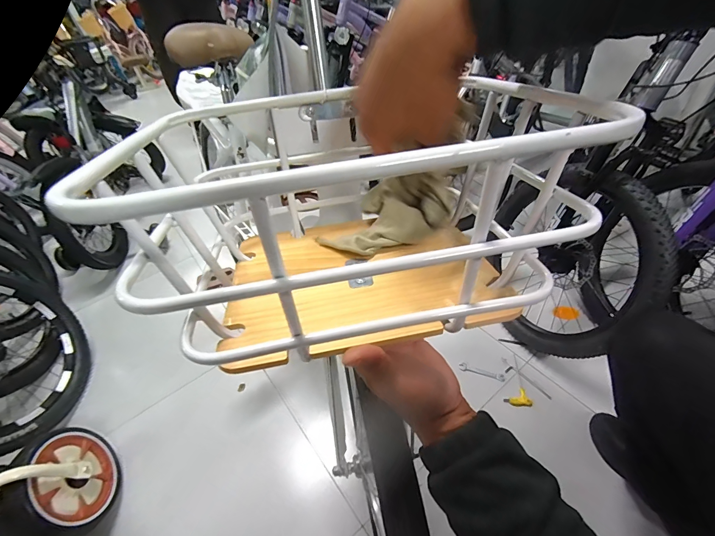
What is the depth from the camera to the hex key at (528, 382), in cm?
92.0
